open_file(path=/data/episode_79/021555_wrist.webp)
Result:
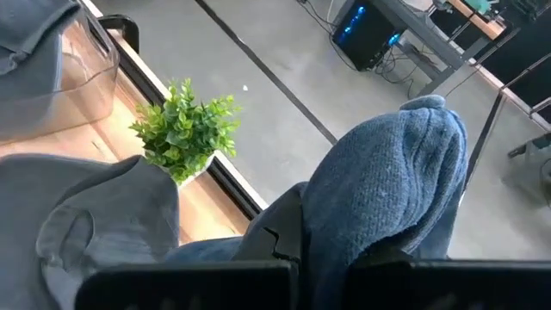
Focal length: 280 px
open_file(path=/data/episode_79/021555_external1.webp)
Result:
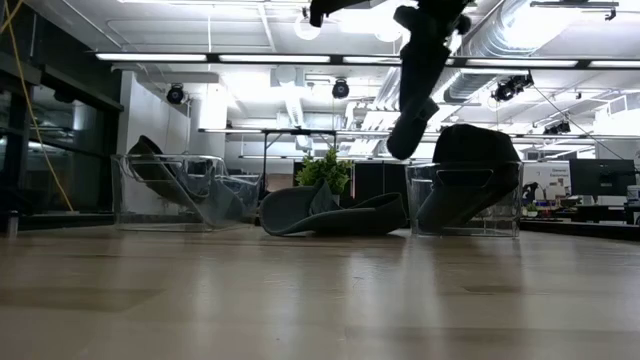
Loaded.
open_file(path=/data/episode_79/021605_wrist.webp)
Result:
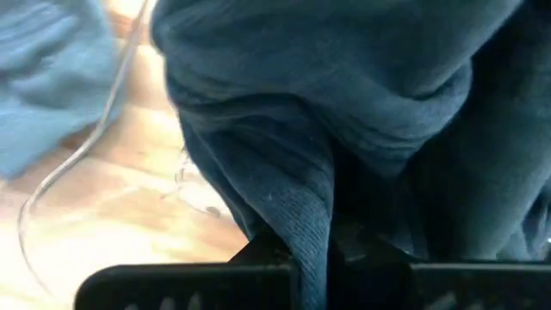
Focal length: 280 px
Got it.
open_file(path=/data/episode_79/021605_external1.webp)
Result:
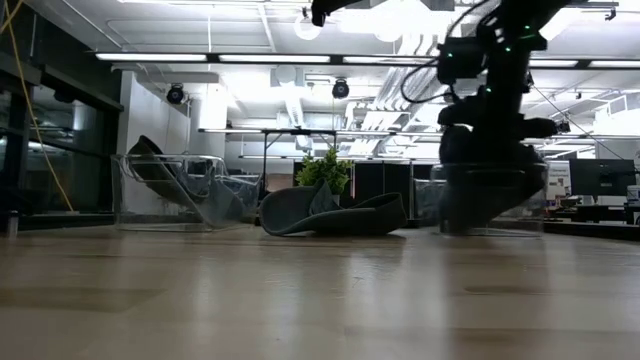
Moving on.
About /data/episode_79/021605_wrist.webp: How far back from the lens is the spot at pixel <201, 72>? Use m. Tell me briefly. Somewhere near 0.087 m.
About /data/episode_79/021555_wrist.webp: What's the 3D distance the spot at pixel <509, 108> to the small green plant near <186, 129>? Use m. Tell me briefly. About 4.879 m, straight-line.
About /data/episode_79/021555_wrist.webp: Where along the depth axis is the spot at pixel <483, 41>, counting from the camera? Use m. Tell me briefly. About 2.230 m from the camera.
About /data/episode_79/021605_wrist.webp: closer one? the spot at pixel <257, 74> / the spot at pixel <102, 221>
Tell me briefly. Going with the spot at pixel <257, 74>.
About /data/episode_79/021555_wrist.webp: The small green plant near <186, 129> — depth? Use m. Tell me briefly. Approximately 0.299 m.
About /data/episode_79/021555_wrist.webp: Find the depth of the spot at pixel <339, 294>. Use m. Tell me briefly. Roughly 0.063 m.
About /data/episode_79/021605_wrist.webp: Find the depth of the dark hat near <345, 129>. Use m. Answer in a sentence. The depth is 0.089 m.
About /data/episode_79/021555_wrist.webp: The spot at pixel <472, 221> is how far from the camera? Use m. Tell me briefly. Around 2.122 m.
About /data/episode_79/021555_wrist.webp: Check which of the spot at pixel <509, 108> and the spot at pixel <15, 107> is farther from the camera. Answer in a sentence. The spot at pixel <509, 108>, it's more distant.
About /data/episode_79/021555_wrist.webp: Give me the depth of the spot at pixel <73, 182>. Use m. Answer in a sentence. Its depth is about 0.303 m.
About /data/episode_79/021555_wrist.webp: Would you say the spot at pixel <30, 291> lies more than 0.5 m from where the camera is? no
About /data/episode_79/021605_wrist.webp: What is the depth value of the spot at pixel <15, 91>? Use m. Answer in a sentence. I'd say 0.199 m.
